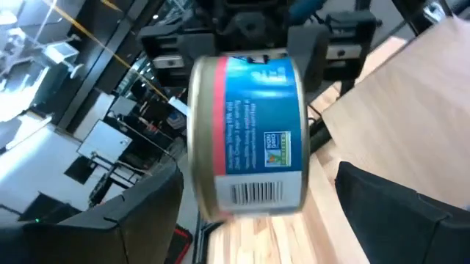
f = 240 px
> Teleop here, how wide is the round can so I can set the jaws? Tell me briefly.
1.8 inches, roughly.
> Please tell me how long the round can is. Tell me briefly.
Looks like 2.7 inches.
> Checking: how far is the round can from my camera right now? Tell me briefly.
The round can sits about 3.7 inches away.
